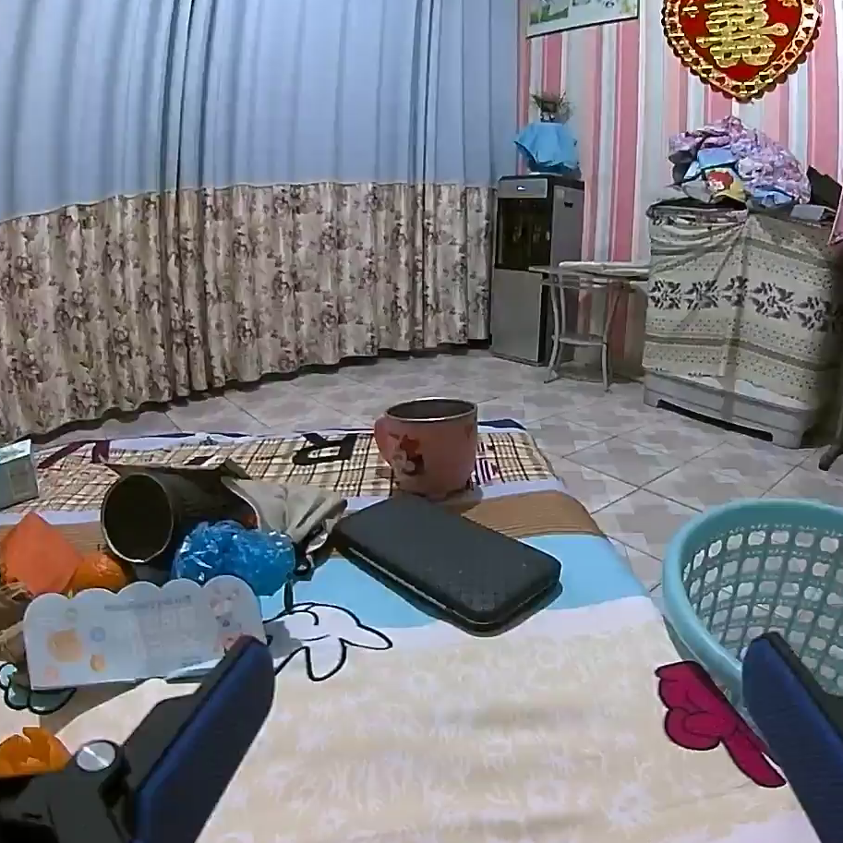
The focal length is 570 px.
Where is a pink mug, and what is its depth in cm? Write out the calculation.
Pixel: (427, 445)
Edge pixels: (379, 453), (477, 453)
Size in the image = 477 - 379 = 98 px
Physical size ≈ 8.2 cm
Depth = focal length · physical size / size in the image = 570 · 8.2 / 98 = 47.7 cm
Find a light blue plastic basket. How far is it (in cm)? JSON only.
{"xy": [836, 603], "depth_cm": 42.6}
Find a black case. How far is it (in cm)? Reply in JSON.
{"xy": [452, 560], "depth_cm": 36.1}
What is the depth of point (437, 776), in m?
0.222
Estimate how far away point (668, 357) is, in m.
2.265
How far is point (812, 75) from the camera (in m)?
1.789
